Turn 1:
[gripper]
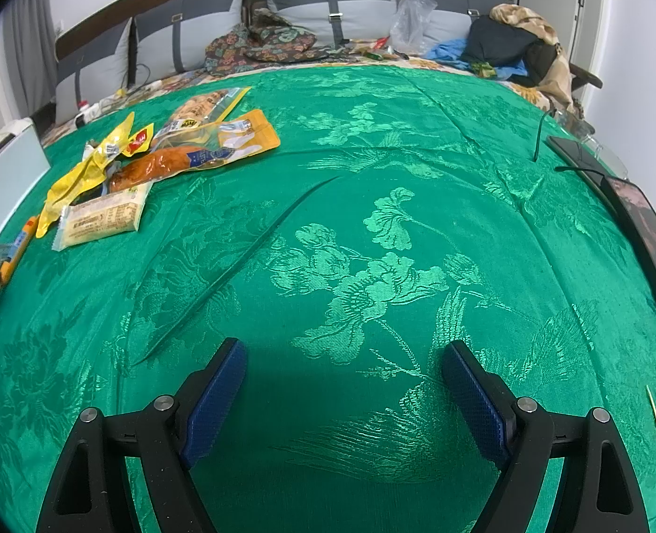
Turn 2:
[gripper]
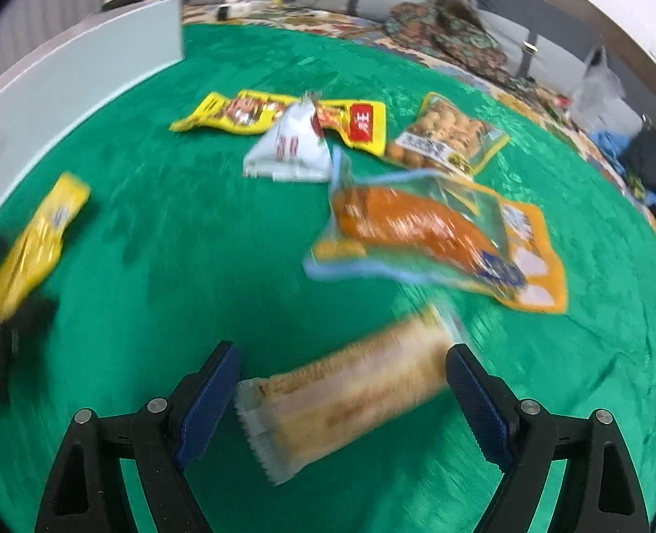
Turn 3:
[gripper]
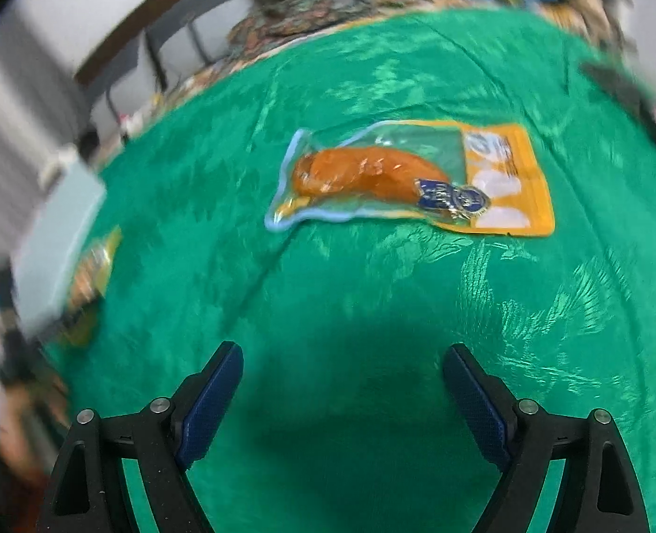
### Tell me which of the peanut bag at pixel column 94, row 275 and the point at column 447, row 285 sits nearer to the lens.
point at column 447, row 285

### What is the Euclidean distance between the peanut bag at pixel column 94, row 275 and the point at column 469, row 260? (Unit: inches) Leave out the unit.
14.0

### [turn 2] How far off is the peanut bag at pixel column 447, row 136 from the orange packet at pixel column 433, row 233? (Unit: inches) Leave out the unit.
3.8

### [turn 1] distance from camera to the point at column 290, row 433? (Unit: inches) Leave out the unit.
3.9

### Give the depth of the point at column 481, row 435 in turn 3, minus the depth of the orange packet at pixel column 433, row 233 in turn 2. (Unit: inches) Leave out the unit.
-3.3

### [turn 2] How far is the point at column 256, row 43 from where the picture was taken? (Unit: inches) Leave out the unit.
12.8

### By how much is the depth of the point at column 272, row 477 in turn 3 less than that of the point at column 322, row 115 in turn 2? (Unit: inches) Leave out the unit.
3.8

